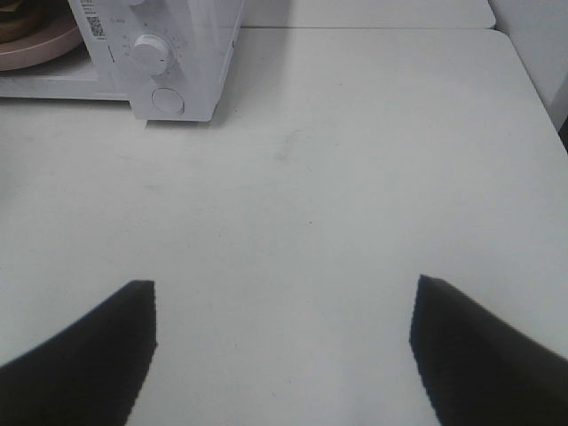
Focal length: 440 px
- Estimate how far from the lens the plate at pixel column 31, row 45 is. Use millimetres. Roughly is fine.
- 568 millimetres
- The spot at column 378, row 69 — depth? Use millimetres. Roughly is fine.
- 615 millimetres
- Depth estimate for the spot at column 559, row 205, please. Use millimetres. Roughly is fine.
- 455 millimetres
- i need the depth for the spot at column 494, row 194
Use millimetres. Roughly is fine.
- 465 millimetres
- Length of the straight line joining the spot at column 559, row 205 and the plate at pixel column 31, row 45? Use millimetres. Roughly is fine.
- 643 millimetres
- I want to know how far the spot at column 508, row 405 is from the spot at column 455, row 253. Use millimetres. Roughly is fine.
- 365 millimetres
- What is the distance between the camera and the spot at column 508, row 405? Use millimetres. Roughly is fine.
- 76 millimetres
